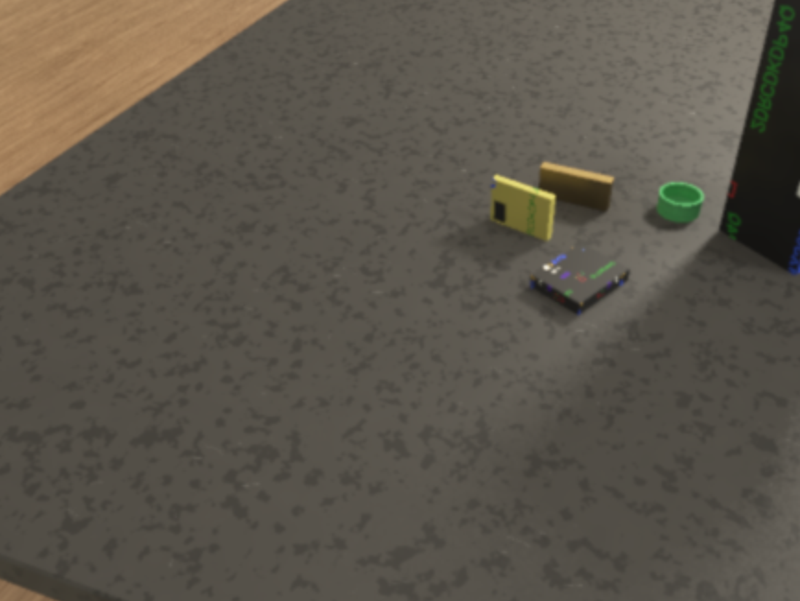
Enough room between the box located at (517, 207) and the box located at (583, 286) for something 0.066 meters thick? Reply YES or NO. NO
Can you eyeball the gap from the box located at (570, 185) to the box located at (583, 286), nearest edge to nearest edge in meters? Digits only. 0.074
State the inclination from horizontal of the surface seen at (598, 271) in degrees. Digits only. 0
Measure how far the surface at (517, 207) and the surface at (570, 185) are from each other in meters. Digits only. 0.068
